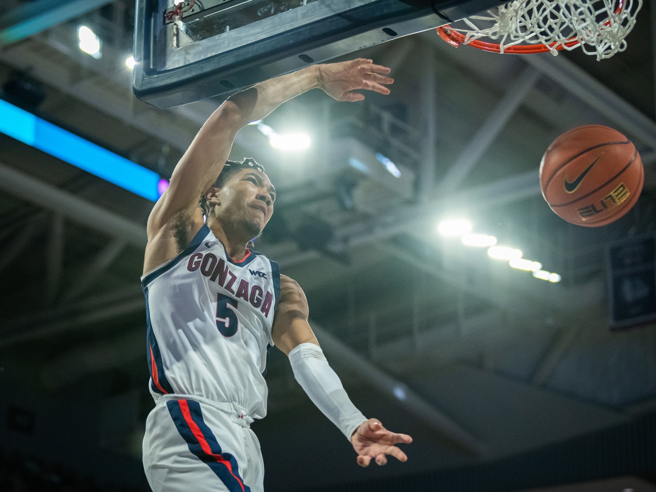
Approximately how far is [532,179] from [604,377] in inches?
210

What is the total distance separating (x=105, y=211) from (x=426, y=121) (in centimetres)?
393

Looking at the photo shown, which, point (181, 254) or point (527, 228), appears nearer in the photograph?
point (181, 254)

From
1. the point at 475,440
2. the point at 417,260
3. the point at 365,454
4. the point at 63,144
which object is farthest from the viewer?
the point at 475,440

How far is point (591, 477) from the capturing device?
13.0 meters

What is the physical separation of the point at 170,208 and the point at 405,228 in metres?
7.75

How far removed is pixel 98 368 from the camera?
47.8 feet

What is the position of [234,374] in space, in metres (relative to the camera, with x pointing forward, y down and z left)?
(2.66, 0.40, 0.29)

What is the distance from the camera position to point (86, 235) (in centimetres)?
1288

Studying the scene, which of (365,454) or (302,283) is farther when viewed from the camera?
(302,283)

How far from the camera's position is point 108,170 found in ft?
28.6

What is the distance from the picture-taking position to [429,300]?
48.9 ft

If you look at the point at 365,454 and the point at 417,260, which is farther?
the point at 417,260

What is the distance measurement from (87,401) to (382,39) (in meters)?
14.5

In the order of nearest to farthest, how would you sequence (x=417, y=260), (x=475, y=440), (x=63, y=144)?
(x=63, y=144)
(x=417, y=260)
(x=475, y=440)

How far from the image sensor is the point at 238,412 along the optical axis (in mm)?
2641

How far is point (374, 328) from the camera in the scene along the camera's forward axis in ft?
47.3

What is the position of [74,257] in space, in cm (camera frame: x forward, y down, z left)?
(1364, 18, 401)

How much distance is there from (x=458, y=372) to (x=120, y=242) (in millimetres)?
6190

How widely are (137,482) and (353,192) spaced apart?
28.1 ft

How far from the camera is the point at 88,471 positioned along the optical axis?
50.7 ft

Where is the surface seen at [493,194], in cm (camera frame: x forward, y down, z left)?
(961, -58, -186)

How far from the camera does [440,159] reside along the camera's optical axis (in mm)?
13064
